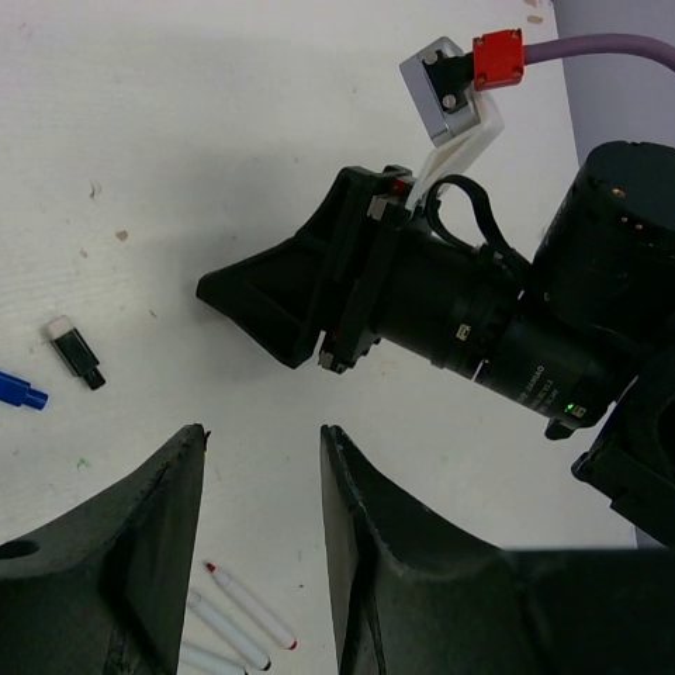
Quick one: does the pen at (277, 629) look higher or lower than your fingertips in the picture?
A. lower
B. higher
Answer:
A. lower
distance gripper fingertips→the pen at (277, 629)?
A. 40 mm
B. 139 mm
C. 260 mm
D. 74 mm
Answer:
C. 260 mm
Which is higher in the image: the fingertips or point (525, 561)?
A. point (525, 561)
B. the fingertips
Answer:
B. the fingertips
